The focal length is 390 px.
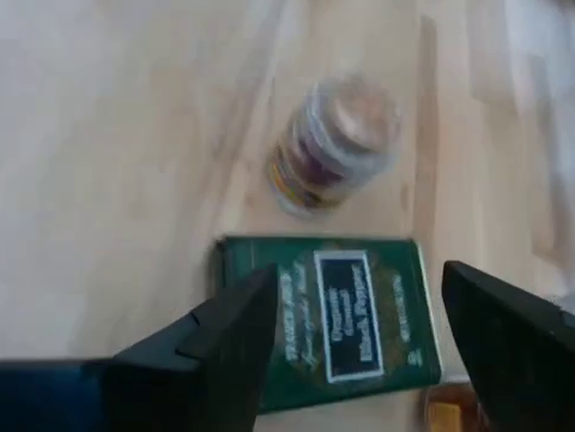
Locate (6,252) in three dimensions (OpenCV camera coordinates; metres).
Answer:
(-0.090, 0.012, 0.134)

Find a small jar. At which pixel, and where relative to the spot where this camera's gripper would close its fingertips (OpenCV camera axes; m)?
(336, 144), offset (-0.003, -0.044, 0.033)

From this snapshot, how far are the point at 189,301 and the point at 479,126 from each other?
0.680 feet

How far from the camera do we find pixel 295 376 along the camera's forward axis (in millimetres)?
119

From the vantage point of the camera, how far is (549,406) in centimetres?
5.9

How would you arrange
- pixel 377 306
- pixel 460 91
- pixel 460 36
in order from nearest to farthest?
pixel 377 306 → pixel 460 91 → pixel 460 36

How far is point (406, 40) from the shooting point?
244mm

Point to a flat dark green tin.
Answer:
(330,317)

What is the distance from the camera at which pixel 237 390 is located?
0.076m

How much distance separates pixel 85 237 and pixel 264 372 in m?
0.087

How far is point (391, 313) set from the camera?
13.7 centimetres

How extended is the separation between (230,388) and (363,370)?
0.068 m

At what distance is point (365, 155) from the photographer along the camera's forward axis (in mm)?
138

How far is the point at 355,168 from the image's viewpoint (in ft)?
0.474

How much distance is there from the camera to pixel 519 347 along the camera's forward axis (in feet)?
0.218

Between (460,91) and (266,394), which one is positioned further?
(460,91)

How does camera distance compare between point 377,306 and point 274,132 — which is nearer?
point 377,306

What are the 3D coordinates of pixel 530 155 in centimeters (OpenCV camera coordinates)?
(16.7, -4.2, 25.2)

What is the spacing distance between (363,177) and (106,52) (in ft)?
0.393
